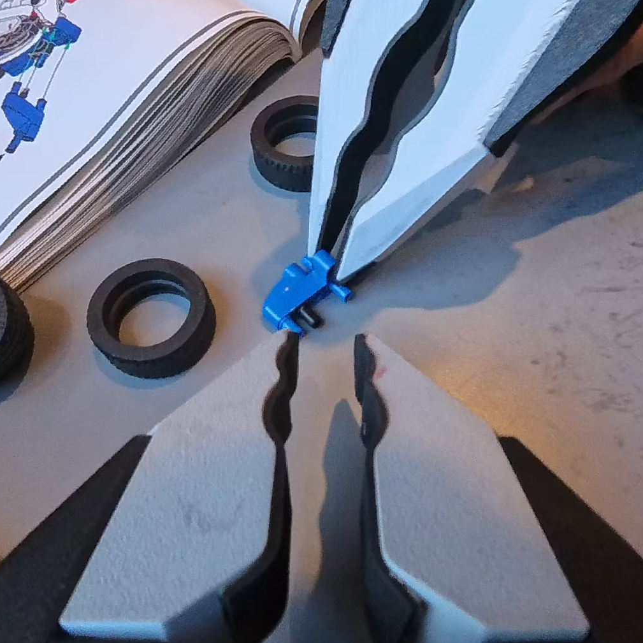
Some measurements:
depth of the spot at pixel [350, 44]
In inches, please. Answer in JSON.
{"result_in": 6.8}

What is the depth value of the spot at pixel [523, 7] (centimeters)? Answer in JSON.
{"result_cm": 14.5}

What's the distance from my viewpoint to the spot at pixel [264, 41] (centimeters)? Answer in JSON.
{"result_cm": 24.4}

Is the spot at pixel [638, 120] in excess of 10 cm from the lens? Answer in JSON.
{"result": true}

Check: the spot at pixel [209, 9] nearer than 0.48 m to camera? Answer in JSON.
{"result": true}

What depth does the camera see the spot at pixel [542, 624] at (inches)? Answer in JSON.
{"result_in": 2.3}

